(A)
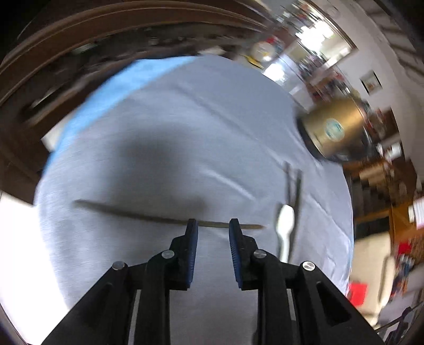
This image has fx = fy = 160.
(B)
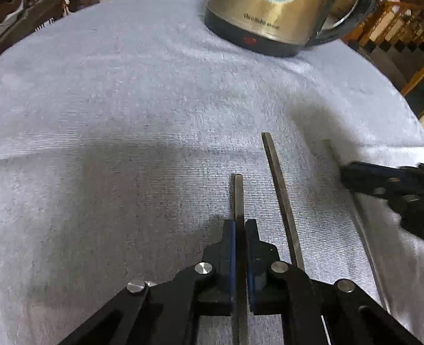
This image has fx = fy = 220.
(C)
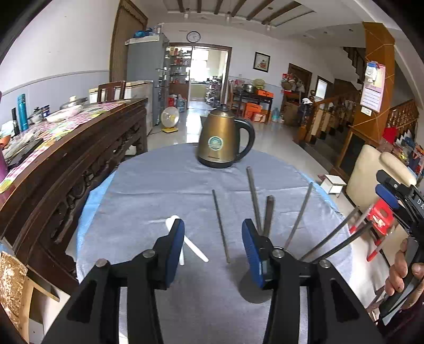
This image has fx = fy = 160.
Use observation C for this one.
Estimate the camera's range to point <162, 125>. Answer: About 113.7 inches
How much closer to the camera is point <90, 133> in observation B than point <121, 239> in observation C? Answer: 7.1 inches
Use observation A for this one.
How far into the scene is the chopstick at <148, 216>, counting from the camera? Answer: About 6.3 inches
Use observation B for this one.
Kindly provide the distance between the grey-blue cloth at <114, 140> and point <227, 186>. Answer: About 3.5 inches
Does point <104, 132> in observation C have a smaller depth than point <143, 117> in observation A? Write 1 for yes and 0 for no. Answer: 0
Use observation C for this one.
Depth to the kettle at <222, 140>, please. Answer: About 22.5 inches
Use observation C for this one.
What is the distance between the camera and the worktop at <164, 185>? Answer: About 19.9 inches
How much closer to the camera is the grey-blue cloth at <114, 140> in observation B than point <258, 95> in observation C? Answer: 135.9 inches
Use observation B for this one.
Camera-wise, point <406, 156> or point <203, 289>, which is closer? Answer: Point <203, 289>
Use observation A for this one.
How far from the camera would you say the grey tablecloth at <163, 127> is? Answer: About 7.8 inches
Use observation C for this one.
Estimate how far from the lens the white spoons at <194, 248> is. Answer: About 13.4 inches
